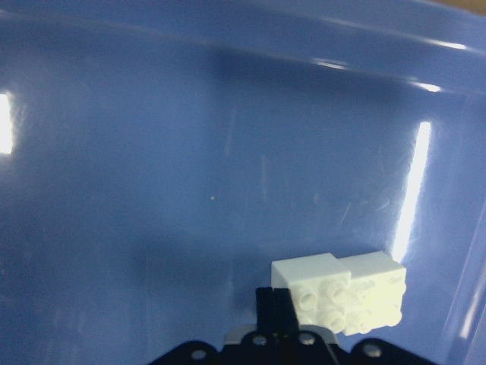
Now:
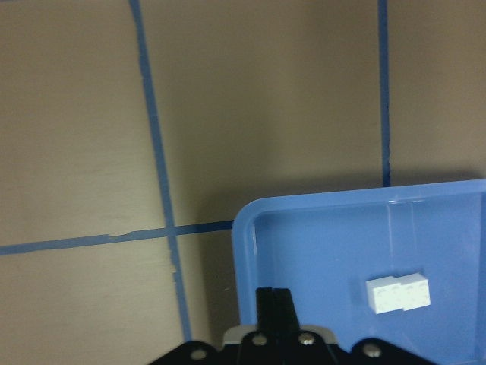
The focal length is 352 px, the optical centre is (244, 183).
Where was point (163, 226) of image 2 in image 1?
out of view
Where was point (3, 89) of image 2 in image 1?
out of view
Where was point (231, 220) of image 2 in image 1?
out of view
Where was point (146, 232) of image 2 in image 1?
out of view
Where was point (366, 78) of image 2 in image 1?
out of view
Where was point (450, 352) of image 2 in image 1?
out of view
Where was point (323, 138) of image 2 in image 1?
out of view
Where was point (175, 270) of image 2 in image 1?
out of view
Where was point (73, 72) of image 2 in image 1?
out of view
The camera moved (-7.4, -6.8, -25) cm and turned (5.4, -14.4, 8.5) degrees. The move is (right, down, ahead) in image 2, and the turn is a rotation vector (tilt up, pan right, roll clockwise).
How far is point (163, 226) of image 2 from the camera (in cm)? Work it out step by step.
In image 1: out of view, so can't triangulate
Depth by eye ~ 37.2 cm
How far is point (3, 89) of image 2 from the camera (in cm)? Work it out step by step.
In image 1: out of view, so can't triangulate
Depth by eye ~ 33.4 cm
